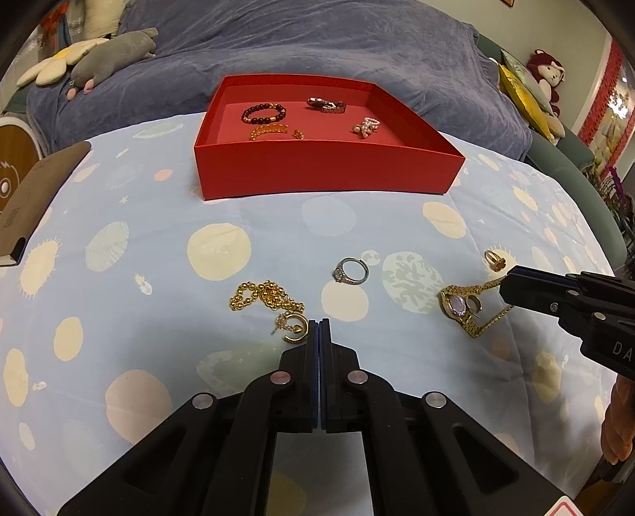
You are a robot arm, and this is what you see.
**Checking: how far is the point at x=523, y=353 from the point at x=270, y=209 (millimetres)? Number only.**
240

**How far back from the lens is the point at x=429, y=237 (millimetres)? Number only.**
198

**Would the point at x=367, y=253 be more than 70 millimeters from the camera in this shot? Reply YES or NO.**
YES

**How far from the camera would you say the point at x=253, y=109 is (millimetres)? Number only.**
295

